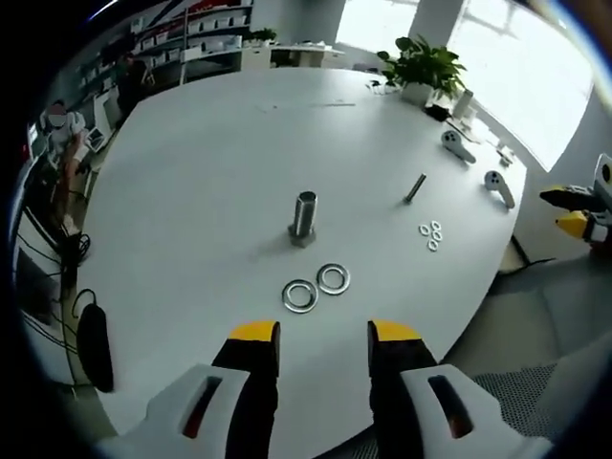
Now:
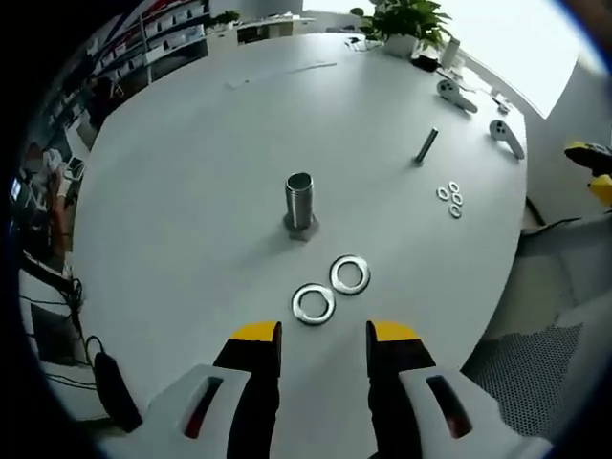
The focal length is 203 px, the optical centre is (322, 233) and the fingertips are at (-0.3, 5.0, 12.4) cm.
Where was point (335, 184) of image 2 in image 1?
[334, 207]
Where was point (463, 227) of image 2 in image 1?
[438, 260]
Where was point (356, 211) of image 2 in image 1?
[347, 232]
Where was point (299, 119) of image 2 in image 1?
[314, 149]
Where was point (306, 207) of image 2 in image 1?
[307, 219]
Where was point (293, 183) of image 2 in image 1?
[303, 197]
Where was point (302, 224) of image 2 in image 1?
[302, 232]
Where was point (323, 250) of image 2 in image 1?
[316, 256]
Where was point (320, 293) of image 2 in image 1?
[307, 288]
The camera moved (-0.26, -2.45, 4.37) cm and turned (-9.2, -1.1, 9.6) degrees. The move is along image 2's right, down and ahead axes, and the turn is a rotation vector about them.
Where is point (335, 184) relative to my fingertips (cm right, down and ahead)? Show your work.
Same point in image 1: (334, 207)
Lens distortion: too large to triangulate
Depth ≈ 21.6 cm
Right of the camera = (x − centre x) × depth / focal length = (335 − 322) × 21.6 / 203 = 1.4 cm
Down from the camera = (y − centre y) × depth / focal length = (184 − 233) × 21.6 / 203 = -5.2 cm
From the fingertips = (right, down, depth) − fingertips = (1.4, -5.2, 21.6) − (-0.3, 5.0, 12.4) = (1.7, -10.2, 9.2) cm
Would closing now pinch that exact spot? no
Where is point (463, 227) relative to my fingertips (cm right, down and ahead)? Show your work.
Same point in image 1: (438, 260)
Lens distortion: too large to triangulate
Depth ≈ 20.7 cm
Right of the camera ≈ 17.5 cm
Down from the camera ≈ -0.7 cm
From the fingertips = (right, down, depth) − fingertips = (17.5, -0.7, 20.7) − (-0.3, 5.0, 12.4) = (17.8, -5.7, 8.3) cm
Would closing now pinch that exact spot? no
